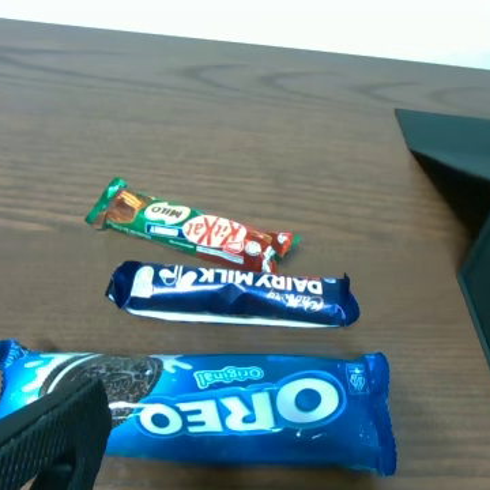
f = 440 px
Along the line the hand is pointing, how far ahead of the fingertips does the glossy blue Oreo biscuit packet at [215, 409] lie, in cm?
Something like 6.7 centimeters.

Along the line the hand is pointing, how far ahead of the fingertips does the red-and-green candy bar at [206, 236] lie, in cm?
Something like 18.6 centimeters.

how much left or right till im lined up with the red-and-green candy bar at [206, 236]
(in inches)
It's 2.6 inches to the left.

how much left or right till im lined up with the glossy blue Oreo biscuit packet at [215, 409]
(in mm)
For the glossy blue Oreo biscuit packet at [215, 409]: 39 millimeters to the left.

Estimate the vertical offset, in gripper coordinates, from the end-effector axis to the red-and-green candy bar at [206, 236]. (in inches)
The up/down move of the end effector in its own frame that lines it up with the red-and-green candy bar at [206, 236] is 1.8 inches down.

